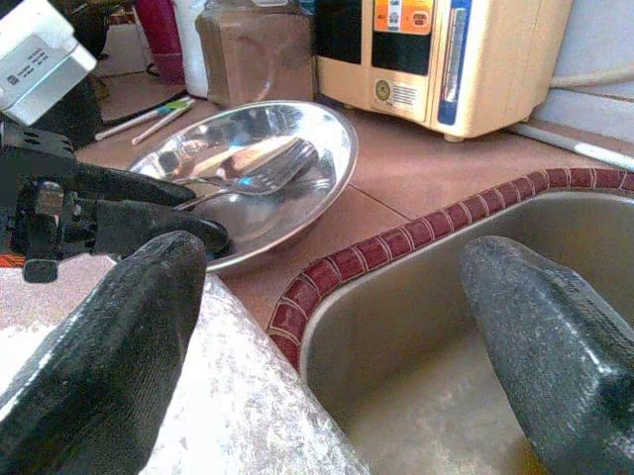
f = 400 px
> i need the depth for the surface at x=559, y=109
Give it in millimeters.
The depth is 407 millimeters.
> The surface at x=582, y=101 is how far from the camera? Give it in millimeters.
Estimated at 387 millimeters.
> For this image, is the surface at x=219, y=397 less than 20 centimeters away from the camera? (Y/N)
Y
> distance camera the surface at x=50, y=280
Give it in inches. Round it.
That's 7 inches.
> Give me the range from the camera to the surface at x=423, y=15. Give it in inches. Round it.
I'd estimate 13 inches.
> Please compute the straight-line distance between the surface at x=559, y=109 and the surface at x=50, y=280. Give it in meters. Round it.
Looks like 0.46 meters.
